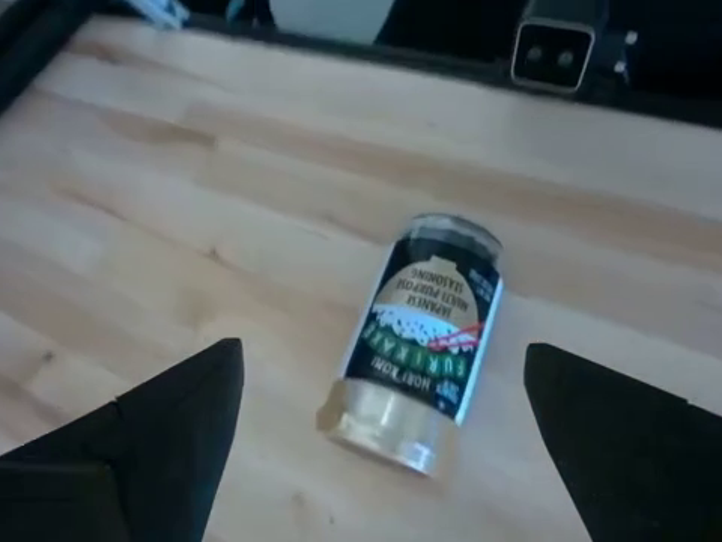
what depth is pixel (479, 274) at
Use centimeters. About 21.9 cm from the camera.
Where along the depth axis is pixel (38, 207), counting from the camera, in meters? Approximately 0.353 m.
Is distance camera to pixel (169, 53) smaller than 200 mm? No.
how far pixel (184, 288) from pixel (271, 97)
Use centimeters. About 16.2 cm apart.
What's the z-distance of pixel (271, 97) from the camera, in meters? I'd say 0.365 m.
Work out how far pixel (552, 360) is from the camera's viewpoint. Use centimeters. Around 9.7 cm.
